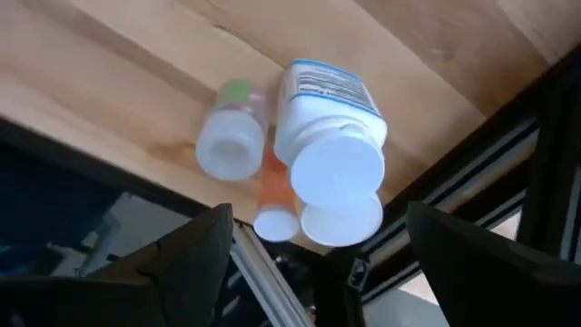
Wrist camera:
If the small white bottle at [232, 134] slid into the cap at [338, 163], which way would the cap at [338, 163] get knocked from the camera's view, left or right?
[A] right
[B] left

[A]

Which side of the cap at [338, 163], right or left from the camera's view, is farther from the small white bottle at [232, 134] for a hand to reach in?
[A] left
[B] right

[B]

